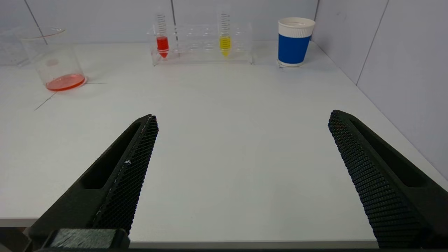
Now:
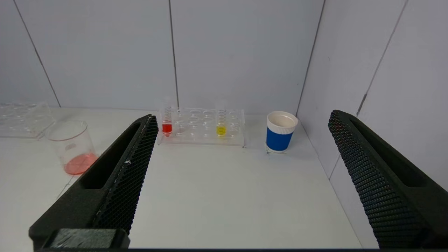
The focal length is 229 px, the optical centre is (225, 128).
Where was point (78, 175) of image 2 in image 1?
[61, 91]
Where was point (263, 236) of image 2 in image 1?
[280, 132]
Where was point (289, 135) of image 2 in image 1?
[307, 39]
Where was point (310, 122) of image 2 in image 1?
[328, 36]
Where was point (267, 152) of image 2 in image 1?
[280, 66]
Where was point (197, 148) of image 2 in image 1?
[198, 67]
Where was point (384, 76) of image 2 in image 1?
out of view
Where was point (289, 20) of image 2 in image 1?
out of view
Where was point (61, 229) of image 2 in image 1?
on the gripper
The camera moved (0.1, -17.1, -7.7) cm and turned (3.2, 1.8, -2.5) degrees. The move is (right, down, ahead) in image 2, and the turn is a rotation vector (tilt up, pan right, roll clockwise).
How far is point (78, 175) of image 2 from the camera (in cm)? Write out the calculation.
Match in image 1: (61, 91)
Lens distortion: small
Without the rotation = (61, 91) rotated by (-3.2, -1.8, 2.5) degrees = (53, 96)
Shift in y = 96 − 175 = -79 px
Pixels from centre = 96 − 128 = -32 px
Depth = (focal length × move down − pixels from centre × move ahead) / shift = (229 × (-17.1) − (-32) × (-7.7)) / (-79) = (-3915.9 − 246.4) / (-79) = -4162.3 / (-79) = 52.7 cm
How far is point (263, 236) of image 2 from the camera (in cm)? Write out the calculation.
Match in image 1: (280, 132)
Lens distortion: small
Without the rotation = (280, 132) rotated by (-3.2, -1.8, 2.5) degrees = (272, 147)
Shift in y = 147 − 236 = -89 px
Pixels from centre = 147 − 128 = 19 px
Depth = (focal length × move down − pixels from centre × move ahead) / shift = (229 × (-17.1) − 19 × (-7.7)) / (-89) = (-3915.9 − (-146.3)) / (-89) = -3769.6 / (-89) = 42.4 cm
